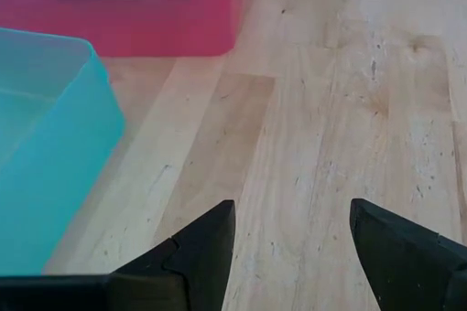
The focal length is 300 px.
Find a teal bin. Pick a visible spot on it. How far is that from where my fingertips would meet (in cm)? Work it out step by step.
Where the fingertips would meet: at (292, 209), depth ~ 11.0 cm
Teal bin: at (48, 121), depth ~ 15.7 cm
Forward = object depth - fingertip depth = 15.7 - 11.0 = 4.7 cm
Right of the fingertips ~ -12.6 cm
Down from the fingertips ~ -3.9 cm
Straight-line distance = sqrt(forward**2 + right**2 + down**2) = sqrt(4.7**2 + (-12.6)**2 + (-3.9)**2) = 14.0 cm
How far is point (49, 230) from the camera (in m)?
0.178
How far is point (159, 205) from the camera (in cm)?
19.7
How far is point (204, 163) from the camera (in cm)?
21.2
